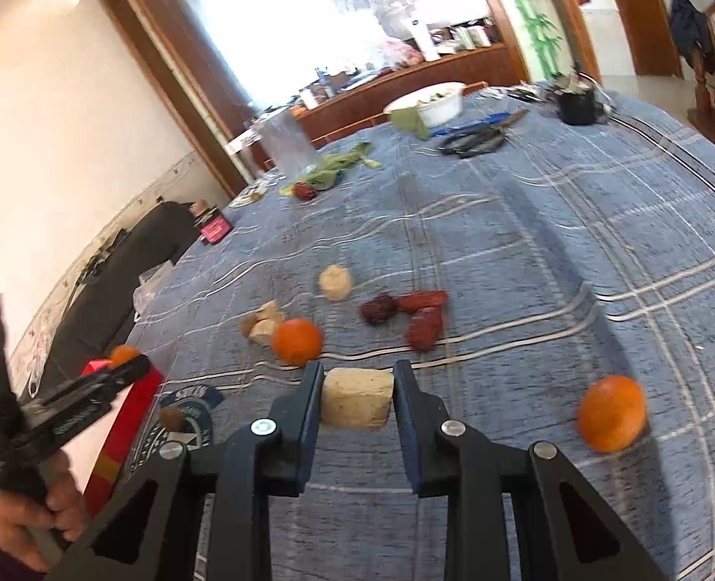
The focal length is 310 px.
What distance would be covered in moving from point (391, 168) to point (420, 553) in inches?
16.07

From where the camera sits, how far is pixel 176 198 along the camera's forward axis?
4.780 ft

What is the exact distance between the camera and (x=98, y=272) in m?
0.974

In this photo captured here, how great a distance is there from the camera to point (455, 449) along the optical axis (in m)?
0.067

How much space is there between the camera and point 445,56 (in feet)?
2.341

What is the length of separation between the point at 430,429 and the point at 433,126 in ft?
1.590

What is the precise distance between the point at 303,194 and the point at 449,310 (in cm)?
33.8

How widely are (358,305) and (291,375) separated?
0.071 m

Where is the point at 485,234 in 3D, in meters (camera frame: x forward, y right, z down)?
(0.220, 0.098, -0.043)

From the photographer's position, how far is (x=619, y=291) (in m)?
0.131

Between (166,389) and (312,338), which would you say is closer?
(312,338)

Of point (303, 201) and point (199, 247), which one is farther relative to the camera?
point (199, 247)

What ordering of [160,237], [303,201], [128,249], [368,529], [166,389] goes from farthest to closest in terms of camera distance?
[160,237] → [128,249] → [303,201] → [166,389] → [368,529]

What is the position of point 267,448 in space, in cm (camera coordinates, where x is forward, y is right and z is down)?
(6.9, -2.3, 4.0)

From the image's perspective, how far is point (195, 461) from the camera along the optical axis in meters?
0.063

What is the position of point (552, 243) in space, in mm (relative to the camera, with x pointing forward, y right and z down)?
(166, 124, -30)

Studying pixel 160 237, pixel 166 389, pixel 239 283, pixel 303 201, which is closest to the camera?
pixel 166 389

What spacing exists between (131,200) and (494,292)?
67.00 inches

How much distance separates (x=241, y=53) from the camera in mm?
1099

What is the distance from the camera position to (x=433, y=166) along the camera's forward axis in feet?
1.126

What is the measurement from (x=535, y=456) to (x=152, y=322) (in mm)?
540

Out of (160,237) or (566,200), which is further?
(160,237)

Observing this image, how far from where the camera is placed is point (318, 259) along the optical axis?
303 mm
